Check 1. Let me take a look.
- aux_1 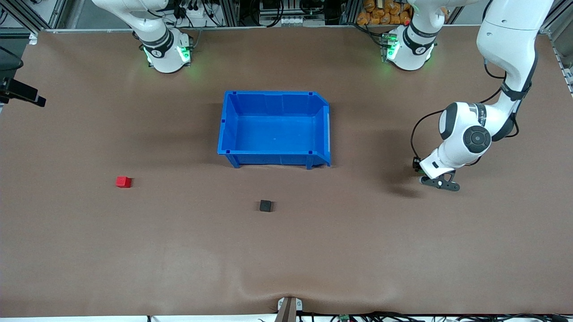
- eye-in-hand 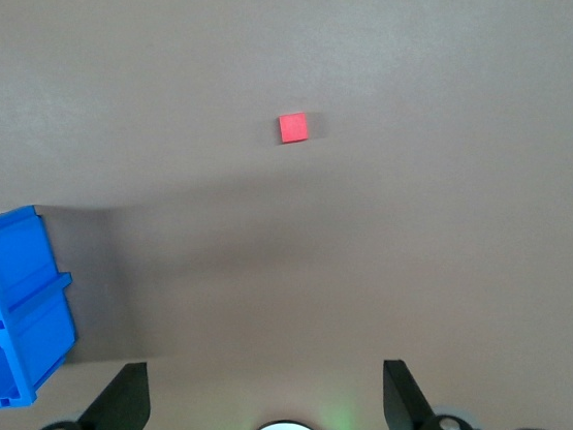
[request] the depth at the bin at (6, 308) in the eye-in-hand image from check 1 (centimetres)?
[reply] ~50.8 cm.
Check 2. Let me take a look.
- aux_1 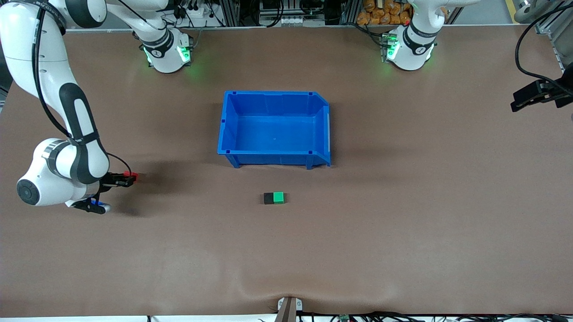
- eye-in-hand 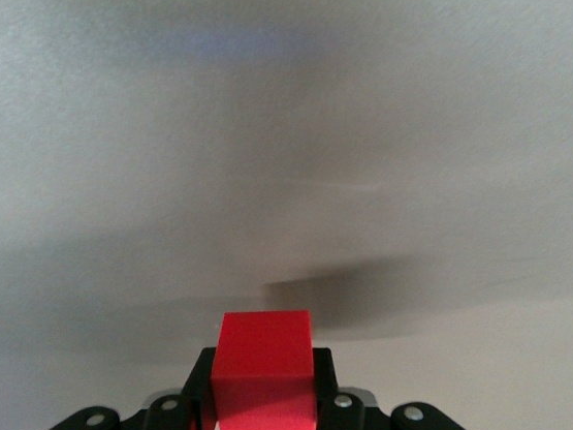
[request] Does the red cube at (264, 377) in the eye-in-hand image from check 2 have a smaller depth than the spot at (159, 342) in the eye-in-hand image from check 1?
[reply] Yes.
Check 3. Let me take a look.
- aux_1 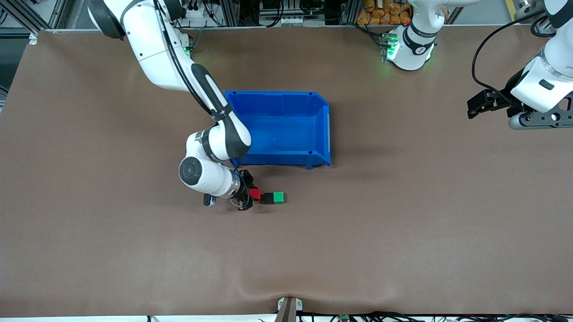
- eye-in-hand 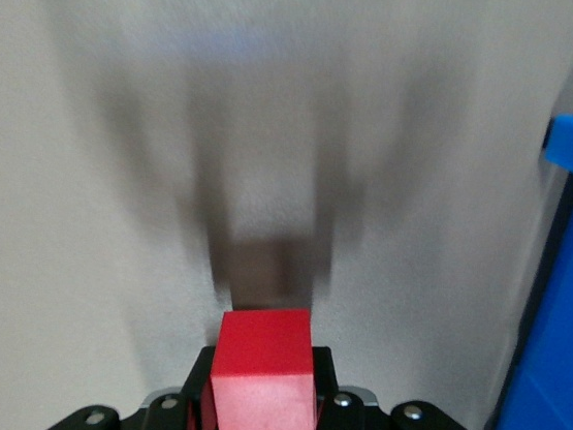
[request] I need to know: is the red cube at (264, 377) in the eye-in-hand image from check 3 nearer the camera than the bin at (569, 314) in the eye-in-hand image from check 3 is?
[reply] Yes.
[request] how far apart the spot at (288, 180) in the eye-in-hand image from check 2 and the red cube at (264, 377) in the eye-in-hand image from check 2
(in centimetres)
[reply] ~6.8 cm.
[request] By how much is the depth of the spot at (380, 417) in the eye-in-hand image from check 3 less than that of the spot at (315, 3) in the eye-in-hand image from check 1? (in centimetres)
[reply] 41.4 cm.
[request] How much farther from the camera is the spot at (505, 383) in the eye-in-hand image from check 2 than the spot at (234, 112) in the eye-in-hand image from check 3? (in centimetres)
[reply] 4.8 cm.
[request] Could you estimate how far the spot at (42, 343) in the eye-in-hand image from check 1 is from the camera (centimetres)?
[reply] ~57.5 cm.
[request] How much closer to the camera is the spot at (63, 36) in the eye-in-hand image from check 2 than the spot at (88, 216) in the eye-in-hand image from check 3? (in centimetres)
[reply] 2.9 cm.
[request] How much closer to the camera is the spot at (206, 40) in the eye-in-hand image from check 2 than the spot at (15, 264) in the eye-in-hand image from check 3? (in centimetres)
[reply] 4.0 cm.
